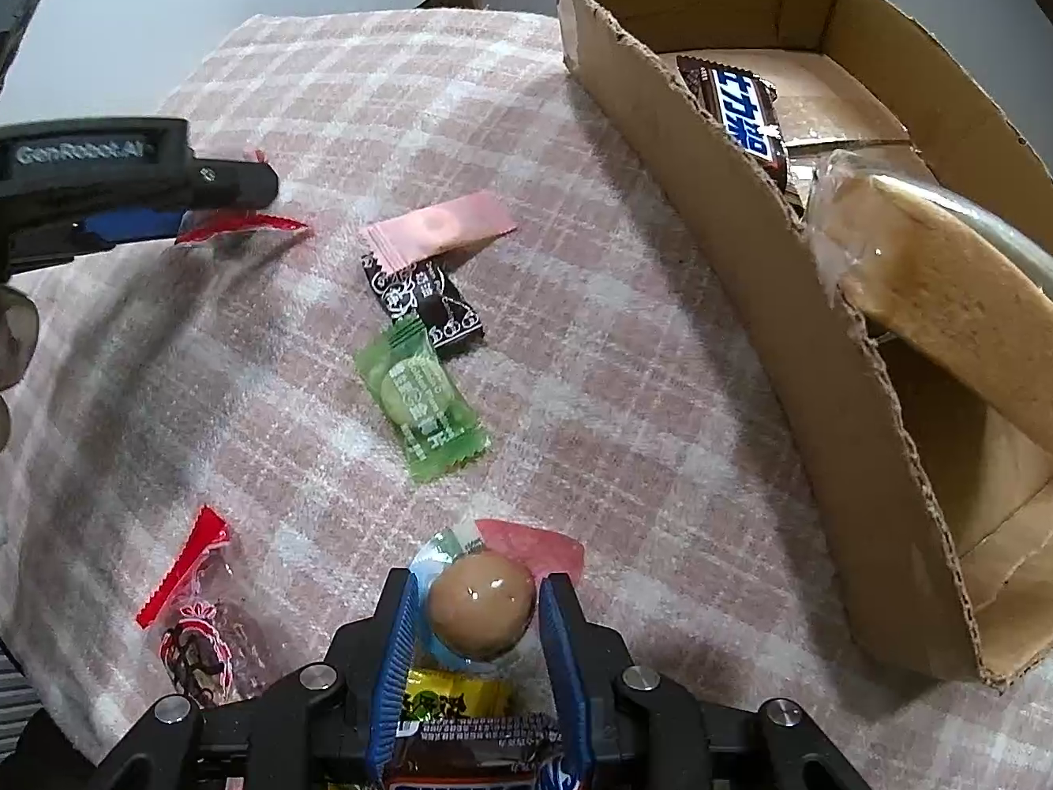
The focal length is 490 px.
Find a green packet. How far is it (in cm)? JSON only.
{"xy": [441, 432], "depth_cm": 14.0}
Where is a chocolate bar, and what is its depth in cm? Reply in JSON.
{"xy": [424, 290], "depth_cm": 14.2}
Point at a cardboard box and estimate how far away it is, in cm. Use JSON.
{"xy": [871, 424], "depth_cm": 7.0}
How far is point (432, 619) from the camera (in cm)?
12.2
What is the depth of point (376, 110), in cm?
17.5
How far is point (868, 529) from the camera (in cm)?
8.4
